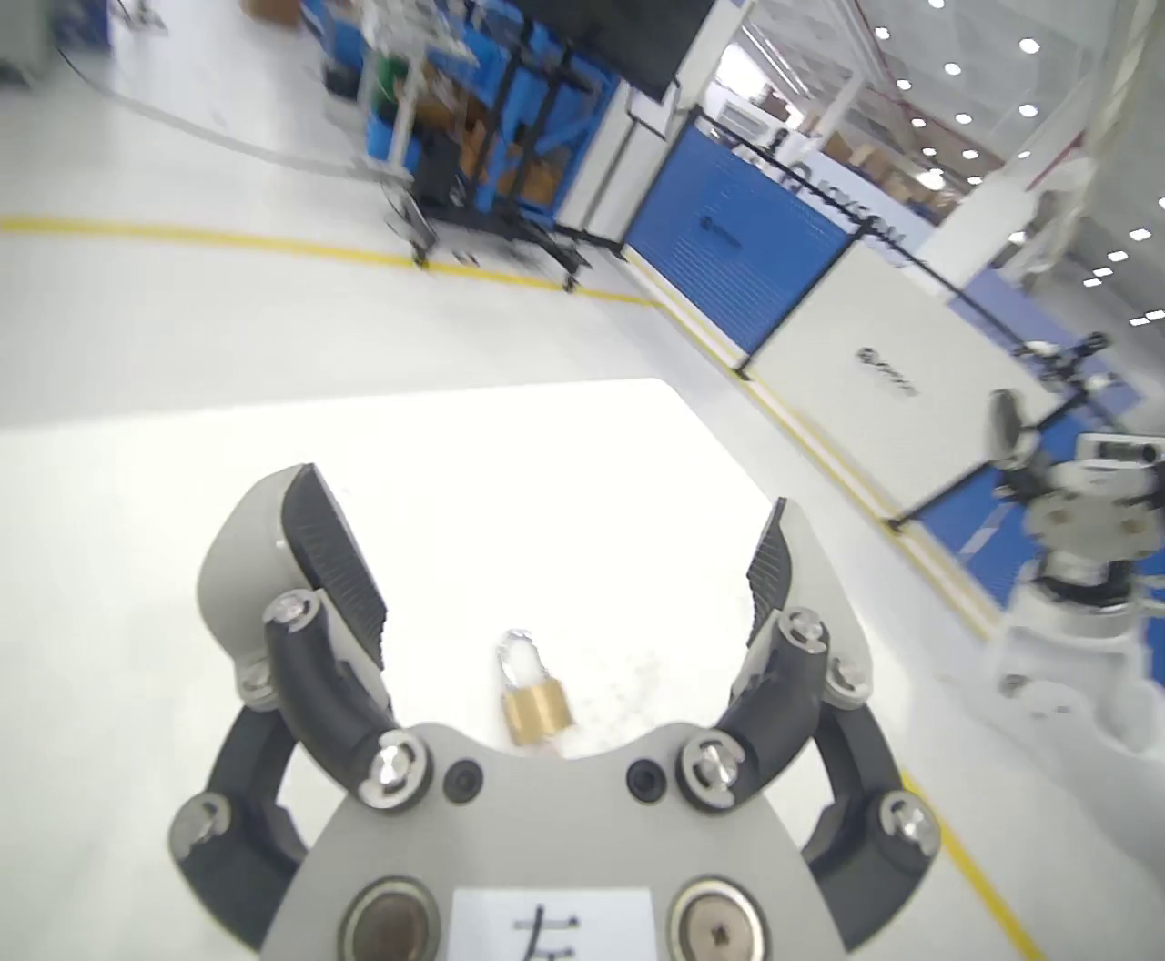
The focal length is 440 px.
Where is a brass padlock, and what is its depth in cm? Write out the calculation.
Pixel: (535, 709)
Edge pixels: (511, 631), (545, 738)
Size in the image = √((545 − 511)² + (738 − 631)²) = 112 px
Actual size ≈ 7.8 cm
Depth = focal length × actual size / size in the image = 440 × 7.8 / 112 = 30.6 cm
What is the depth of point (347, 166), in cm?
237.1
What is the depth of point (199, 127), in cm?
194.6
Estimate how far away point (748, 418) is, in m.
2.557
